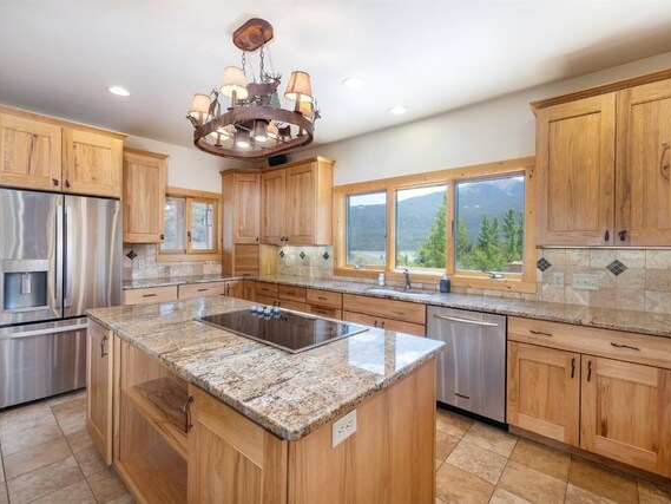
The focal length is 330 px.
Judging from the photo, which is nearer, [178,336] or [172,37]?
[178,336]

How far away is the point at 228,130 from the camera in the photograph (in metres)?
1.87

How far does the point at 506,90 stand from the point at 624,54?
0.74m

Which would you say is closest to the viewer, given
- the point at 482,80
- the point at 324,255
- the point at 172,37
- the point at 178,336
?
the point at 178,336

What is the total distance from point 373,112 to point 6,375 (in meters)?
3.85

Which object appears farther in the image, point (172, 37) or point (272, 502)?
point (172, 37)

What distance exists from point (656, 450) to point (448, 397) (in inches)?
47.0

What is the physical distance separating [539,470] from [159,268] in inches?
167

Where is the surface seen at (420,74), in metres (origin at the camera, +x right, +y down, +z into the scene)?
(0.64, -1.34, 2.47)

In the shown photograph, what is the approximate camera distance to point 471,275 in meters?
3.11

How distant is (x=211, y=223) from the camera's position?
15.5 feet

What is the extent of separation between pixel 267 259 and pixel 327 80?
2.80m

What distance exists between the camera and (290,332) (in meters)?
1.70

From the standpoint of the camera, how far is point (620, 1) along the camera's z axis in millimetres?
1720

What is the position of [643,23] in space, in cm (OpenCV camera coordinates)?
(179, -133, 189)

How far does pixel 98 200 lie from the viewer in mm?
3053

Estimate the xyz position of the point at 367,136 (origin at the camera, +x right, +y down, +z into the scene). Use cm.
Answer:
(38, -136, 385)

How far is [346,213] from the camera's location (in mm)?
4175

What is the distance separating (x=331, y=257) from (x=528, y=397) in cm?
258

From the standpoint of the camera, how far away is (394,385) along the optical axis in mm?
1230

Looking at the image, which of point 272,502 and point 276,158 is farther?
point 276,158

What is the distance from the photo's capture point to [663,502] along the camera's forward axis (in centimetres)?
175

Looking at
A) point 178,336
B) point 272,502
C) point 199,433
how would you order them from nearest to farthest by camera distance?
point 272,502
point 199,433
point 178,336
